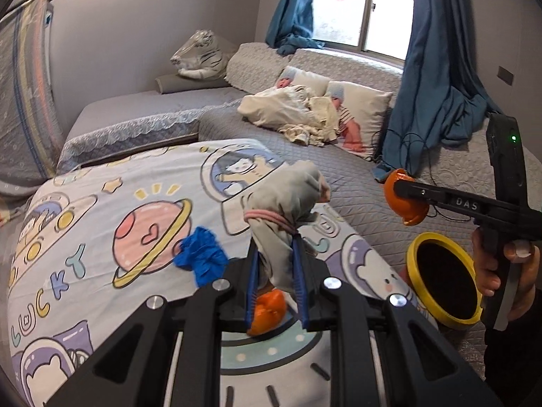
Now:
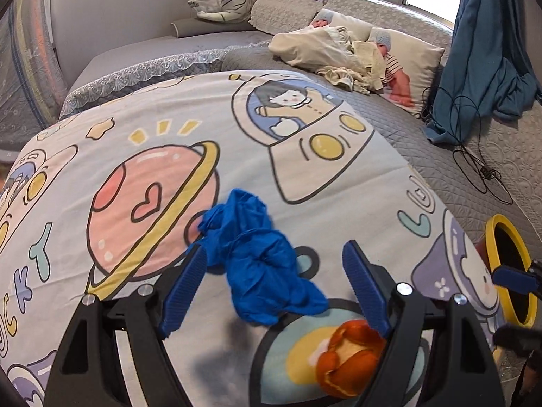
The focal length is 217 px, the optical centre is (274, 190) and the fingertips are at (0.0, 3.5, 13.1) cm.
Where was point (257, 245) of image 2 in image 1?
[207, 253]
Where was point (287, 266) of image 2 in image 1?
[223, 264]
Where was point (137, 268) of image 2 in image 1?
[145, 268]
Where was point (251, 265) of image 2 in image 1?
[204, 263]
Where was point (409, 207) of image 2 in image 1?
[312, 234]
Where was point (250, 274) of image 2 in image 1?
[203, 268]
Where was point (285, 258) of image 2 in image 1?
[222, 260]
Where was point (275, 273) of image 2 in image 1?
[217, 268]
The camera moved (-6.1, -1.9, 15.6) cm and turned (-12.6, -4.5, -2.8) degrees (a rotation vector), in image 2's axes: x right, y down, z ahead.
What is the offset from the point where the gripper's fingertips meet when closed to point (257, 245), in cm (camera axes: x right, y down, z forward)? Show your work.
In image 1: (207, 253)
Lens distortion: too large to triangulate
Estimated depth: about 14.9 cm
Right of the camera = (x - centre x) * depth / focal length = (257 - 274) * 14.9 / 217 = -1.2 cm
Down from the camera = (y - centre y) * depth / focal length = (245 - 190) * 14.9 / 217 = 3.8 cm
Offset = (right, down, depth) - fingertips = (-1.2, 3.8, 14.9) - (0.0, 3.5, 13.1) = (-1.2, 0.3, 1.8) cm
Between the fingers? no
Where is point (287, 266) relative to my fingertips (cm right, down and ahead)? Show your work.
In image 1: (223, 264)
Lens distortion: too large to triangulate
Estimated depth: about 14.8 cm
Right of the camera: about 0.9 cm
Down from the camera: about 5.4 cm
Offset = (right, down, depth) - fingertips = (0.9, 5.4, 14.8) - (0.0, 3.5, 13.1) = (0.9, 1.9, 1.7) cm
Between the fingers? no
